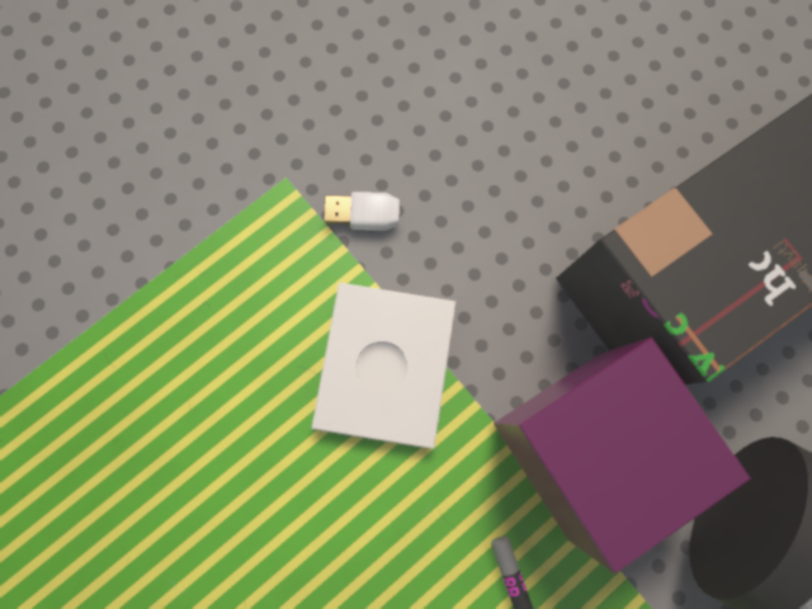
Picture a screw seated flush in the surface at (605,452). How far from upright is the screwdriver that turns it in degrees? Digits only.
0

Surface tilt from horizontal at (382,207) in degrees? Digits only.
3

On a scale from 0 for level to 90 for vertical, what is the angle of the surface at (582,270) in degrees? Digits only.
90

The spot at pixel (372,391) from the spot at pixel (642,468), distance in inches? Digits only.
4.4

